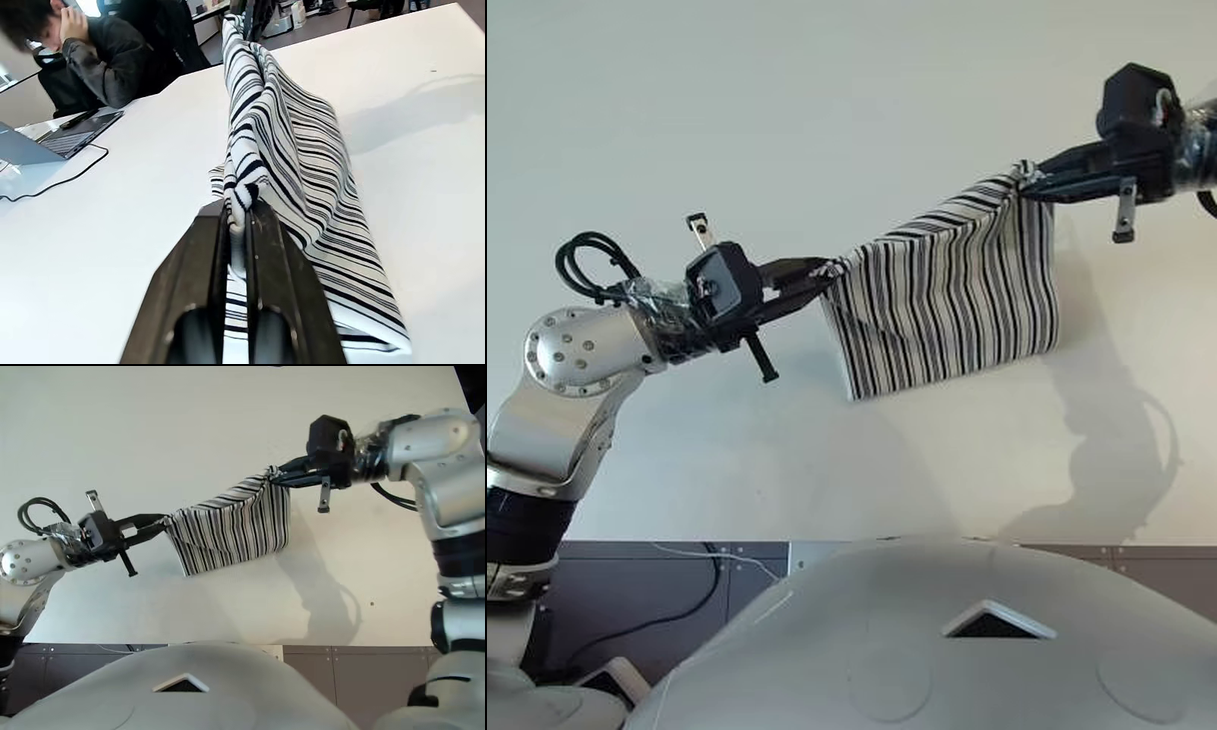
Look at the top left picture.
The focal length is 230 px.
### Which has the larger depth value, point (49, 349) or point (107, 206)? Answer in JSON.
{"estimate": "point (107, 206)"}

### Which of these is closer to the viewer: point (443, 201) or point (46, 205)? Answer in JSON.
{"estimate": "point (443, 201)"}

### Tell me the distance from the viewpoint to point (394, 155). Report lengths in meters. Answer in JSON.
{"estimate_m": 0.240}

